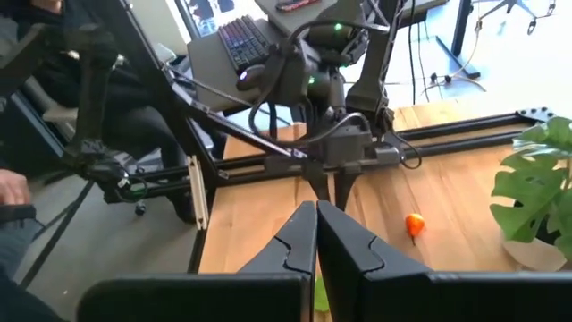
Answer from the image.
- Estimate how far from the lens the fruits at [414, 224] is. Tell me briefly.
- Maybe 0.482 meters.
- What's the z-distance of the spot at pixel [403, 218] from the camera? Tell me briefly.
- Somewhere near 0.517 meters.
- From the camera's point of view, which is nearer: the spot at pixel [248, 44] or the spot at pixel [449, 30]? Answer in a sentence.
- The spot at pixel [248, 44] is in front.
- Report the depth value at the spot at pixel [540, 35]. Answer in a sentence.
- It's about 2.351 meters away.
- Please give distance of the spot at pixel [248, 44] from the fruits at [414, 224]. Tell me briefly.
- Best guess: 0.786 meters.
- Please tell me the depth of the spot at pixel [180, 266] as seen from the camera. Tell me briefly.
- Roughly 1.474 meters from the viewpoint.
